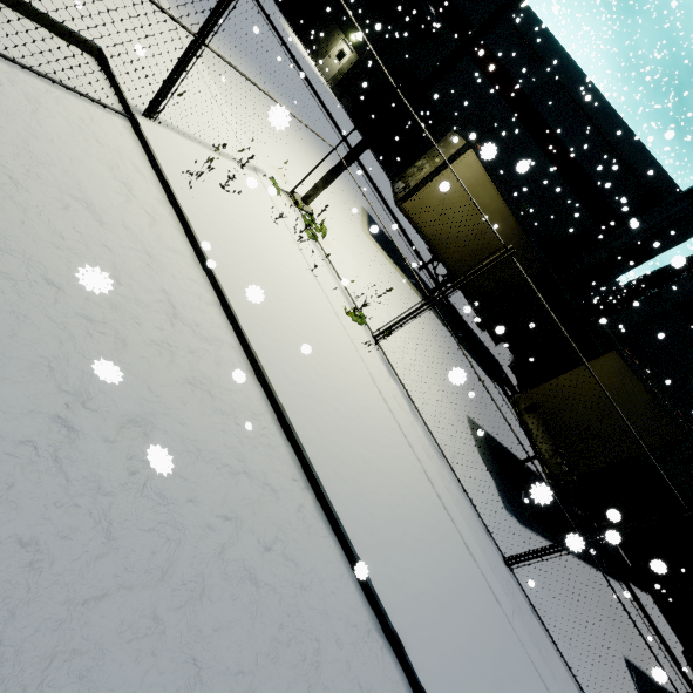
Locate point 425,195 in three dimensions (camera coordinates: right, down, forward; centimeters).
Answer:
(245, -473, 1173)

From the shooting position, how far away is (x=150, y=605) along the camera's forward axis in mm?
2422

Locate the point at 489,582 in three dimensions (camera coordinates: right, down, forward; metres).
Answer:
(2.19, 3.62, 5.81)

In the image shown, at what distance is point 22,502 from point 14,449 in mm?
327

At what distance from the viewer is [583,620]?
30.1 feet

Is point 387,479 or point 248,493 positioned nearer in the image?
point 248,493

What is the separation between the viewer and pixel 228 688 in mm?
2517

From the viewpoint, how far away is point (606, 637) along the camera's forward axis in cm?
992

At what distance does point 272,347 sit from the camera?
465 centimetres

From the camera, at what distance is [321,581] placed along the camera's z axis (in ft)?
11.7

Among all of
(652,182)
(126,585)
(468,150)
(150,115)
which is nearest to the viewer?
(126,585)

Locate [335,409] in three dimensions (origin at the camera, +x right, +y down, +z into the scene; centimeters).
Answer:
(-14, 85, 502)

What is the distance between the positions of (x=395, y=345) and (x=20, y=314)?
6958 millimetres

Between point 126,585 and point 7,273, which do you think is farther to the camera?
point 7,273

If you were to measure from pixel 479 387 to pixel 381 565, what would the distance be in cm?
1059

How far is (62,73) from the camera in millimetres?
4520

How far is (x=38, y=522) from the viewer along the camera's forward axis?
2204 mm

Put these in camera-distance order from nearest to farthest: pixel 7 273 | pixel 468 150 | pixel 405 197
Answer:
pixel 7 273
pixel 468 150
pixel 405 197

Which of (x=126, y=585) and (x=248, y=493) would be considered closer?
(x=126, y=585)

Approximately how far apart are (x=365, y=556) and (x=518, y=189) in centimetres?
2299

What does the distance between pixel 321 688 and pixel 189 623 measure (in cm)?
133

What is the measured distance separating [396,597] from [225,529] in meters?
2.16

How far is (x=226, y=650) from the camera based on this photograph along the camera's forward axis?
2636mm
